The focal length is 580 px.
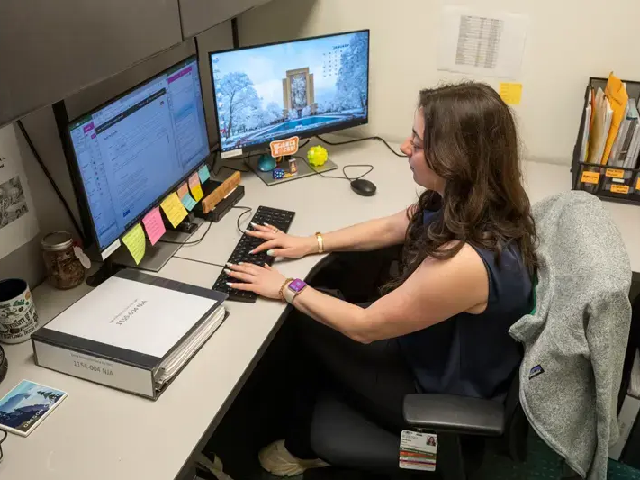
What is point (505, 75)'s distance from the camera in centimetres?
207

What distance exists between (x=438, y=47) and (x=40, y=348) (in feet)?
5.38

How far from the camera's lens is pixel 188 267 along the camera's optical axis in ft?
4.96

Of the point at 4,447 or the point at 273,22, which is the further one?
the point at 273,22

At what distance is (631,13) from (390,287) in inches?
48.7

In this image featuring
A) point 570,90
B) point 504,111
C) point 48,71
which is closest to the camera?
point 48,71

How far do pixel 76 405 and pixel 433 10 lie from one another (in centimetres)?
171

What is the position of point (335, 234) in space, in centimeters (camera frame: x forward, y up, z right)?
(161, 2, 4)

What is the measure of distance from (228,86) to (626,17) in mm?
1297

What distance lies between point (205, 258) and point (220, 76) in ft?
1.88

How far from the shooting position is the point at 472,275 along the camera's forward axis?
1.20 metres

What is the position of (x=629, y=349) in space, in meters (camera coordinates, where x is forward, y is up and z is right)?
(1.90, -0.36, 1.02)

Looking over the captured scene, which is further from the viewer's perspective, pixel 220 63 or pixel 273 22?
pixel 273 22

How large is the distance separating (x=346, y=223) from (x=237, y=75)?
568 millimetres

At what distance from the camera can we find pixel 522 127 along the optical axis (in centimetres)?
213

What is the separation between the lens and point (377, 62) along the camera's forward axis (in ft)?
7.19

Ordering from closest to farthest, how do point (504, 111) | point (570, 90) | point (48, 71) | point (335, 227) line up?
point (48, 71), point (504, 111), point (335, 227), point (570, 90)

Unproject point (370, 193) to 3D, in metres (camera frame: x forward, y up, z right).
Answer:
(1.88, 0.15, 0.16)

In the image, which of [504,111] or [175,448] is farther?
[504,111]

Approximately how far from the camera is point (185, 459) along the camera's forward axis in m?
1.00

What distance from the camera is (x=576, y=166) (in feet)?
6.54

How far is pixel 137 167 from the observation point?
1.41 m

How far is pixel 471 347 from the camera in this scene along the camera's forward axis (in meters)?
1.33
